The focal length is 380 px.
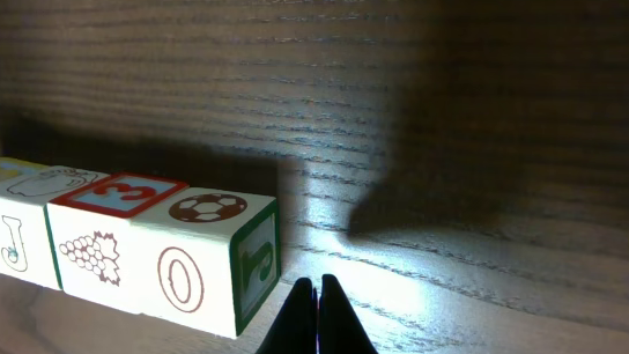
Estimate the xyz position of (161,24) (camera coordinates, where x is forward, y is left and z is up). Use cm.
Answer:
(10.9, 4.5, 4.5)

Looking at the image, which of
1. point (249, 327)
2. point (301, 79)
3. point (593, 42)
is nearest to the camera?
point (593, 42)

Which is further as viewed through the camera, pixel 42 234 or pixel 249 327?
pixel 249 327

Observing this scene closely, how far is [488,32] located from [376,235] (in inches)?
2.32

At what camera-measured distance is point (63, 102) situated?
0.424 feet

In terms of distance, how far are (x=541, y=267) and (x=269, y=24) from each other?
0.312ft

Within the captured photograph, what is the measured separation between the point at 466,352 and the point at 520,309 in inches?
0.83

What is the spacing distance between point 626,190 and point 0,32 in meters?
0.194

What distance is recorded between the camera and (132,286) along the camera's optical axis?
0.332 ft

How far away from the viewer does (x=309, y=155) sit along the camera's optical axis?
107 mm

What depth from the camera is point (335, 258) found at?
115 mm

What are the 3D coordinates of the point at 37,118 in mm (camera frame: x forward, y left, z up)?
(135, 102, 21)

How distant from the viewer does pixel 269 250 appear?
11.0 cm

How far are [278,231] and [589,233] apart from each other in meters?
0.081

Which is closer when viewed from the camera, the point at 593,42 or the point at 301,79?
the point at 593,42

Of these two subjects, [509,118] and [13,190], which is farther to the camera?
[13,190]

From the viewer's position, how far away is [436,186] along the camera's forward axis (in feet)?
0.325

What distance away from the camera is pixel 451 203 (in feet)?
0.325

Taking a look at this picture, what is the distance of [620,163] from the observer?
8.5 centimetres

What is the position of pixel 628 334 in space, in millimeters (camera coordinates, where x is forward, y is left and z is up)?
(96, -79, -40)

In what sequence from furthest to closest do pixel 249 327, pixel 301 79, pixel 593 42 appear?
pixel 249 327
pixel 301 79
pixel 593 42

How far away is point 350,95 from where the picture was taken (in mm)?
98

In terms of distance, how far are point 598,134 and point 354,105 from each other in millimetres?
56
